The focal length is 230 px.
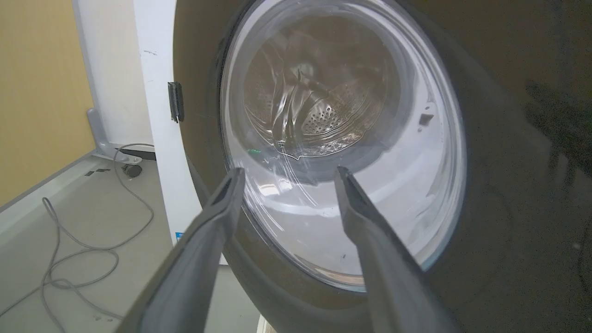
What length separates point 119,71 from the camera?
2.785ft

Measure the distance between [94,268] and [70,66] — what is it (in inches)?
27.18

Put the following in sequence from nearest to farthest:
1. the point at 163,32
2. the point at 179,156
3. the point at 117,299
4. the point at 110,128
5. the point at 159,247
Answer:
the point at 163,32, the point at 179,156, the point at 117,299, the point at 159,247, the point at 110,128

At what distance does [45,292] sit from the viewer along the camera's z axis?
51.1 cm

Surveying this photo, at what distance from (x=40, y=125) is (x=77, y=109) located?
0.482 ft

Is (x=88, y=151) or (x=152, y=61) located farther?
(x=88, y=151)

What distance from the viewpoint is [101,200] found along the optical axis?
0.805 m

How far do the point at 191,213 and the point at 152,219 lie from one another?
13.56 inches

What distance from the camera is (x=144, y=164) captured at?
38.96 inches

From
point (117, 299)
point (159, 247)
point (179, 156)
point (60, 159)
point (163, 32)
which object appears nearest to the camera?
point (163, 32)

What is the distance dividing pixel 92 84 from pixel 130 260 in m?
0.708

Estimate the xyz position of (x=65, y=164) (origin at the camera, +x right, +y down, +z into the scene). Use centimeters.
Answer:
(-83.9, 1.6, 80.5)

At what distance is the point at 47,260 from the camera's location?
1.910 ft

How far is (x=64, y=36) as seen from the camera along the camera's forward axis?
2.342 feet

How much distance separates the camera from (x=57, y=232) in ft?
2.173

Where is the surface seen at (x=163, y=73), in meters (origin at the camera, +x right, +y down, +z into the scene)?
(-0.211, -0.141, 0.365)

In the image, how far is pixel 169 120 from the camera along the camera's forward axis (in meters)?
0.405

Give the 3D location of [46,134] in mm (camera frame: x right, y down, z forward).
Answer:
(-824, -85, 720)

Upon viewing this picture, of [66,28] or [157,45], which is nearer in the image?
[157,45]

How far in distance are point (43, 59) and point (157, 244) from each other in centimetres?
68.2

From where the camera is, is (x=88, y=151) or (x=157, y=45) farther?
(x=88, y=151)

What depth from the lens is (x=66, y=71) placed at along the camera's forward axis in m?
0.750

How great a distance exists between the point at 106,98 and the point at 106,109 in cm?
5.1
